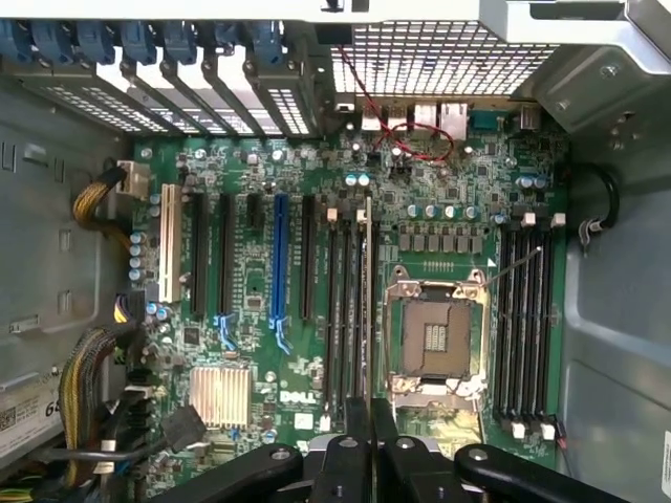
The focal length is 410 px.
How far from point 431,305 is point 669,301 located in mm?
139

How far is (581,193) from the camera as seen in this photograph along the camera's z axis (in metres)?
0.281

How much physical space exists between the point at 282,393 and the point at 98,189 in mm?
188

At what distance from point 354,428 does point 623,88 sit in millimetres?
188

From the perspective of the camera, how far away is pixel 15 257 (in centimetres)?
21.6

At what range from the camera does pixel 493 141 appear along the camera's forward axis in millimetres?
298

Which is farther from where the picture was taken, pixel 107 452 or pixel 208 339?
pixel 208 339

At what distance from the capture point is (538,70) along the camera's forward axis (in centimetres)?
22.2

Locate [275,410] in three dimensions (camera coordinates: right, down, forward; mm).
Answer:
(-45, 116, 310)

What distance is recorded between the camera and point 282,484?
8.8 centimetres

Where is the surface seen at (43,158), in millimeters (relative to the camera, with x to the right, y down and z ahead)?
(-166, -56, 233)

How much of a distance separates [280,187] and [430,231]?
11.5 cm

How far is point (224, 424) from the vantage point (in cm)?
30.6

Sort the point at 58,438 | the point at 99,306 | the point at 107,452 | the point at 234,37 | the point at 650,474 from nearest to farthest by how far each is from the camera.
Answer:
the point at 234,37 → the point at 650,474 → the point at 107,452 → the point at 58,438 → the point at 99,306

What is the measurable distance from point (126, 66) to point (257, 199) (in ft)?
0.401

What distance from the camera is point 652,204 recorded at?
21.4cm

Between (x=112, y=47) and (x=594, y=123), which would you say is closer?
(x=112, y=47)

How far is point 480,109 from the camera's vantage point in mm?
283

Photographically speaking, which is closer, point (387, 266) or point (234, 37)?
point (234, 37)

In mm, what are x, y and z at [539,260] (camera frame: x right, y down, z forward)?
(147, 3, 294)

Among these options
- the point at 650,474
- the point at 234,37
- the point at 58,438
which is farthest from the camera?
the point at 58,438

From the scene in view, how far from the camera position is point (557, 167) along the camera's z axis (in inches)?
11.63

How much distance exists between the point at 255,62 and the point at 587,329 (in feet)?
0.855
